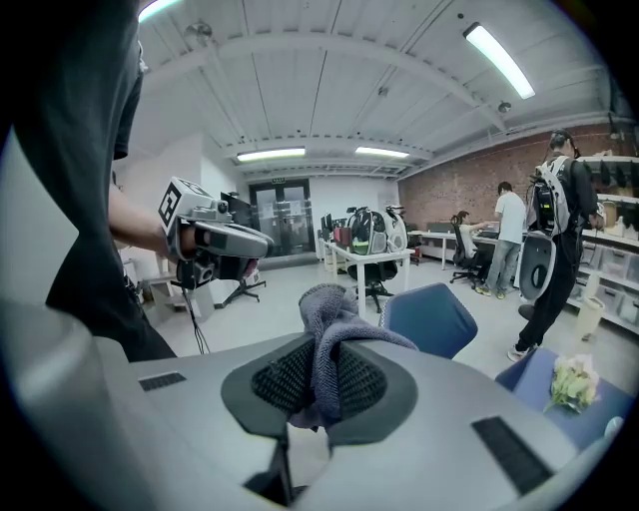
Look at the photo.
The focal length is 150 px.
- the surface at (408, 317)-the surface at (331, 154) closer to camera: the surface at (408, 317)
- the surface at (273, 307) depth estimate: 219 cm
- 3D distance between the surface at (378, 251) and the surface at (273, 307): 174 cm
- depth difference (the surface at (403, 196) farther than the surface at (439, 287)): 430 cm
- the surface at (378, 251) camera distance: 137 cm
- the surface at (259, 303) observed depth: 232 cm
